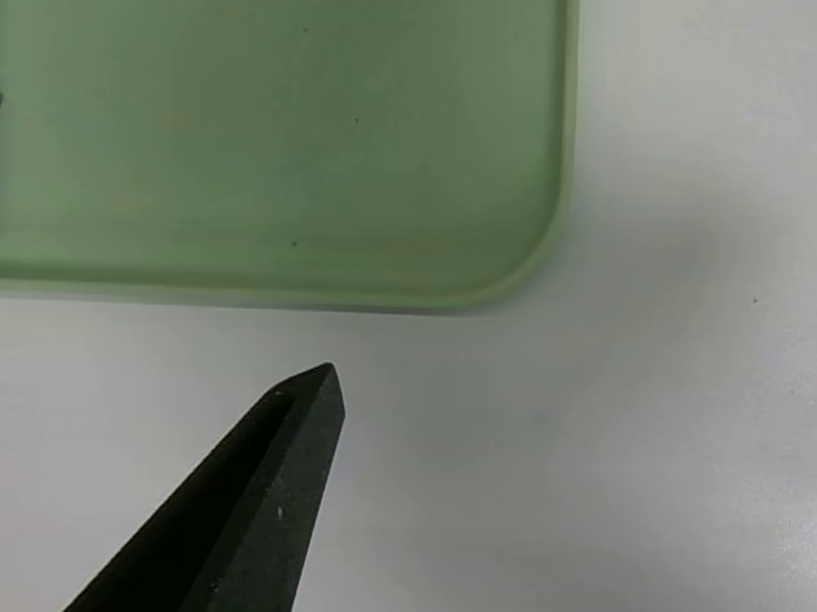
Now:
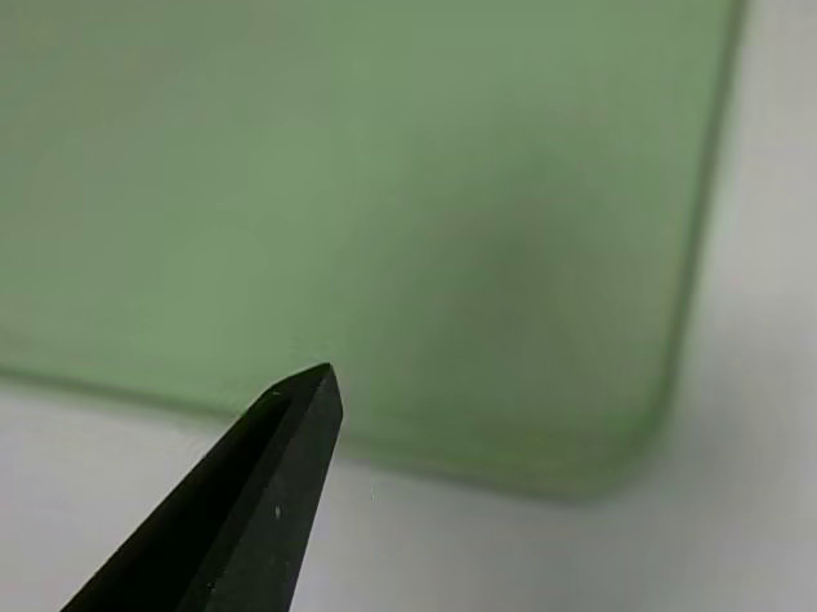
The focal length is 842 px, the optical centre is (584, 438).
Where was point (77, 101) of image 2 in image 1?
out of view
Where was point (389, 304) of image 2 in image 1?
[229, 110]
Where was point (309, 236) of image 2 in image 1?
[107, 32]
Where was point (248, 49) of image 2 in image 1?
out of view
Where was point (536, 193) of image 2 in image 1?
out of view
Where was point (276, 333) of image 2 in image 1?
[99, 165]
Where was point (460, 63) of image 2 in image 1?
out of view
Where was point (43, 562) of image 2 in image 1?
out of view
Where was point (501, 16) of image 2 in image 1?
out of view
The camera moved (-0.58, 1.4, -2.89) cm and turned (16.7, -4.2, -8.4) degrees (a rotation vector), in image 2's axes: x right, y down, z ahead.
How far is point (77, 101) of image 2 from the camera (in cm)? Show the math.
Match in image 1: out of view, so can't triangulate
Depth ≈ 31.9 cm
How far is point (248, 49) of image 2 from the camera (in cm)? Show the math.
Match in image 1: out of view, so can't triangulate
Depth ≈ 31.5 cm
